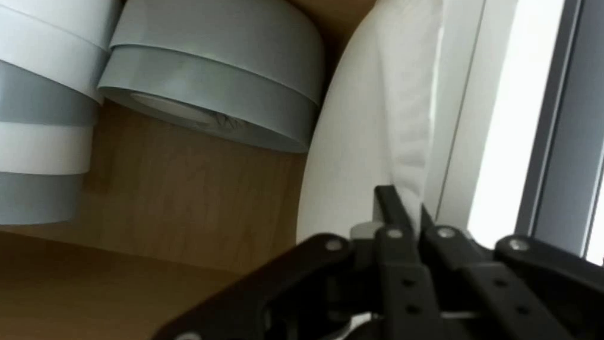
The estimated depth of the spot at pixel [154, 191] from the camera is 485 mm.
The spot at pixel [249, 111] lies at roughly 306 mm from the camera.
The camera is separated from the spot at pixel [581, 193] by 182 mm.
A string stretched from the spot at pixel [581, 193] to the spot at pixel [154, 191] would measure 413 mm.
